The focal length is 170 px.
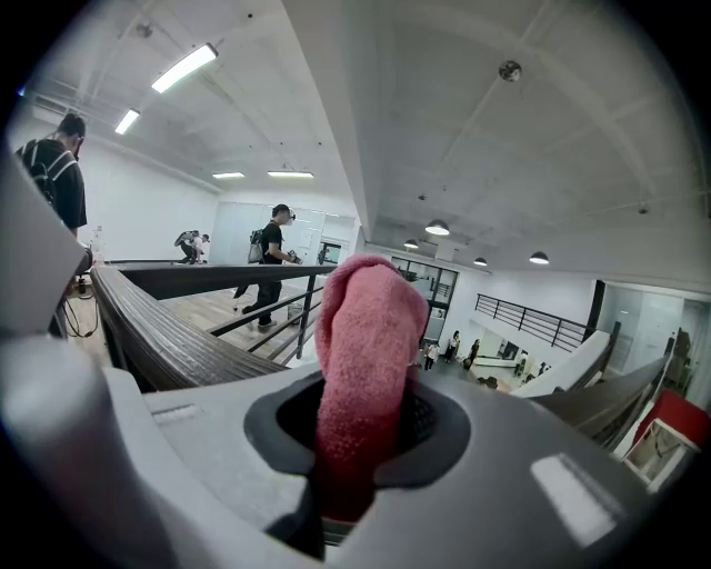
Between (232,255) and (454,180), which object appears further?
(232,255)

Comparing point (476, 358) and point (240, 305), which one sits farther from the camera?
point (476, 358)

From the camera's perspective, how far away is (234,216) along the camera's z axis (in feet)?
14.955

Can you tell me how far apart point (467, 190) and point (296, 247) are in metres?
4.739

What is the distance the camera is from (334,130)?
1.069 metres

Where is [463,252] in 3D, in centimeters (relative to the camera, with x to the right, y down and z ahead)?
(447.4, -115.2, 655.4)

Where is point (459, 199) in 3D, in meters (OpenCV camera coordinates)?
(2.685, -2.172, 3.922)

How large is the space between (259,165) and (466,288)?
9.480 meters

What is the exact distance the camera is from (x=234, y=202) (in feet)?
14.984

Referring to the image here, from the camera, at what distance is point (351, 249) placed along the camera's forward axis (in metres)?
4.400

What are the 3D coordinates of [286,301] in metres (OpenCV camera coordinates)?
(-0.453, 0.136, 0.966)

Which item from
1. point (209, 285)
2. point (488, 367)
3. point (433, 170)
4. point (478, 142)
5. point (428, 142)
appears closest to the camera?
point (209, 285)

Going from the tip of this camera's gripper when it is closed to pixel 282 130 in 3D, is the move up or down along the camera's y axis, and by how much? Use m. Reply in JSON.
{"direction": "up", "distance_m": 3.230}

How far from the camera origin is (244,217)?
4539mm

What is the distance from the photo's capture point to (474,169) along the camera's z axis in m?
2.698

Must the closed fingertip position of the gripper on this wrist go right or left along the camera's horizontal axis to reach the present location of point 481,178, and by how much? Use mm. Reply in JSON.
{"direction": "right", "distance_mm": 2644}

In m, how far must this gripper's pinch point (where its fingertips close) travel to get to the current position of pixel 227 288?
0.593

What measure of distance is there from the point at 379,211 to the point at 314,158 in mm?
3156

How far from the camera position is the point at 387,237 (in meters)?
7.089

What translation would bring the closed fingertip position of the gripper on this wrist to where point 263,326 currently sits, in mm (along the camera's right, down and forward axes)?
(-1298, 580, 1935)

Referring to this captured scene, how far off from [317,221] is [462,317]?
7564mm

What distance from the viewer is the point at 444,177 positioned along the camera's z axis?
10.780ft

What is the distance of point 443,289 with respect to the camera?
7.548 metres

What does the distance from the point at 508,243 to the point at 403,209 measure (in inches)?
172.00

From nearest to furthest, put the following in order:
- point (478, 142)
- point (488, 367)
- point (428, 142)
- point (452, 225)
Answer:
1. point (478, 142)
2. point (428, 142)
3. point (452, 225)
4. point (488, 367)

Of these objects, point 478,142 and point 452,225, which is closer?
point 478,142

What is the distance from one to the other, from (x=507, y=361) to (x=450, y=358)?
3.663m
